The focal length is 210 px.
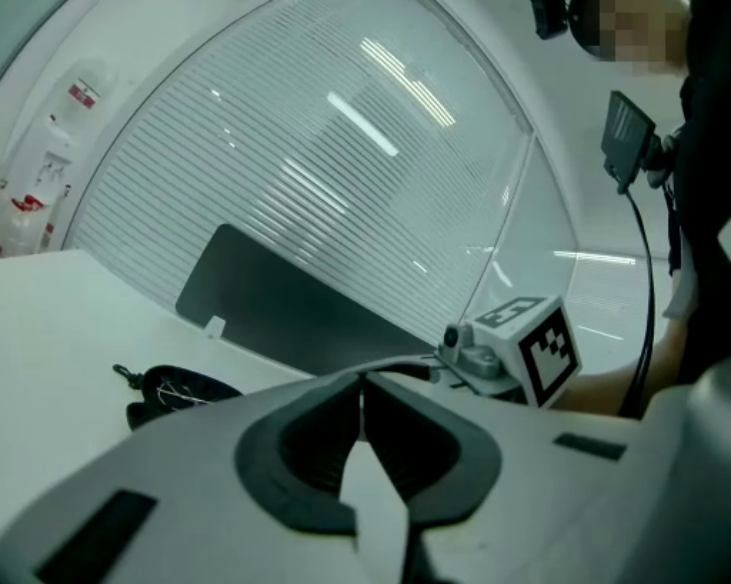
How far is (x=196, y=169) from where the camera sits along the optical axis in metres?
0.347

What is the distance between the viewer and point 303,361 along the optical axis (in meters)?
0.533

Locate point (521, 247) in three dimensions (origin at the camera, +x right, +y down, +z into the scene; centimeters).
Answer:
(78.8, -20.8, 93.6)

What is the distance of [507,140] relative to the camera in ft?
2.562

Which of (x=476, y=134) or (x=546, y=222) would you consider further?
(x=546, y=222)

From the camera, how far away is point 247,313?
0.446 metres

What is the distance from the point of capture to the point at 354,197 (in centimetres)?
52.3

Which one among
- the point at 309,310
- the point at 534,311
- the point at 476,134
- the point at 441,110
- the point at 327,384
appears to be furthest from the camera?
the point at 476,134

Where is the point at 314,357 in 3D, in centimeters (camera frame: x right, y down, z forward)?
(-13.0, 17.2, 54.4)

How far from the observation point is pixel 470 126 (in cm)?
65.9

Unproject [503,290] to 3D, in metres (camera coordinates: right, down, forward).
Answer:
(0.637, 0.003, 0.908)

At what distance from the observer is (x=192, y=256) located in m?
0.384

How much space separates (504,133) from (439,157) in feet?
1.758

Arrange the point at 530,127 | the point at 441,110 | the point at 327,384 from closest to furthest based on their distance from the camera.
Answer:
1. the point at 327,384
2. the point at 441,110
3. the point at 530,127

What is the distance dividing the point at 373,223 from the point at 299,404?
0.540 metres

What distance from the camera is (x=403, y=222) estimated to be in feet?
1.974

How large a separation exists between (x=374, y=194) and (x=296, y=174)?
214 millimetres

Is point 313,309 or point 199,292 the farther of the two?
point 313,309

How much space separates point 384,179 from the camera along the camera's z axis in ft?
1.802

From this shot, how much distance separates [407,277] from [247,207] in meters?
0.473

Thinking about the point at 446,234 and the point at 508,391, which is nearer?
the point at 508,391

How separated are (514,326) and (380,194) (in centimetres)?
52.3

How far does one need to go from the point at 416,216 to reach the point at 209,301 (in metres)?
0.593
